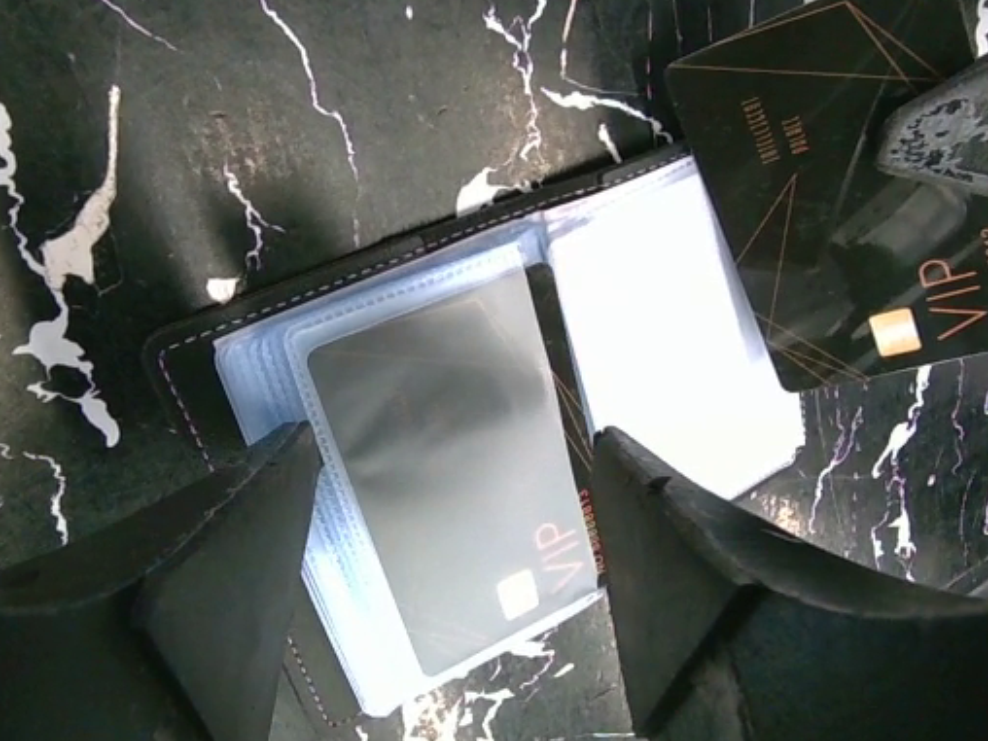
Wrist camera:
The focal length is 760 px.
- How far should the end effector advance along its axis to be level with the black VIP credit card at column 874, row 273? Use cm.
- Approx. 3.9 centimetres.
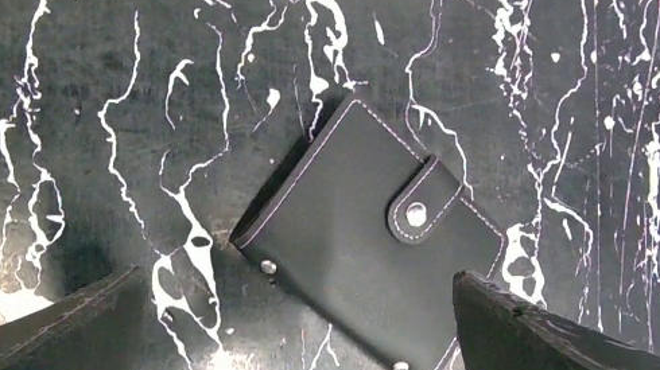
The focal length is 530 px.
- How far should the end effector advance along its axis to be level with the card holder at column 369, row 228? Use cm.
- Approx. 5.2 centimetres.
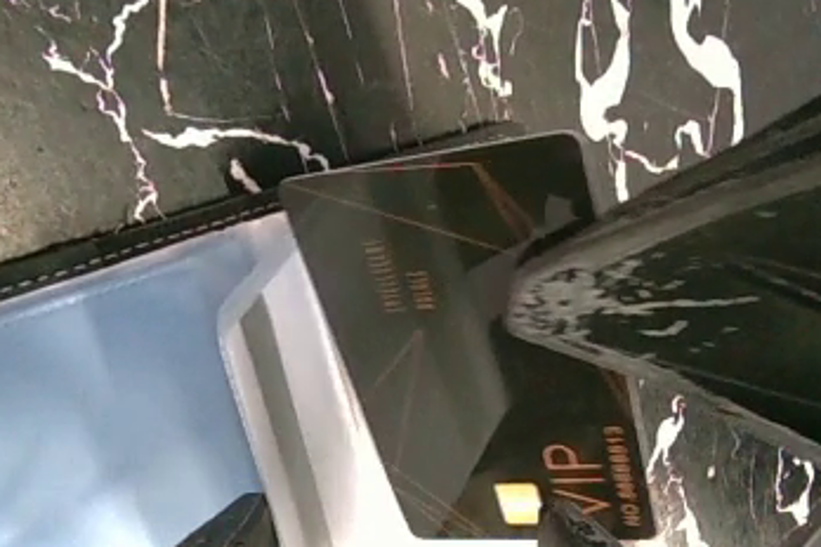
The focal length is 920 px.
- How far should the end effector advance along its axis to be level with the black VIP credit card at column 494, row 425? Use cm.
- Approx. 2.7 centimetres.
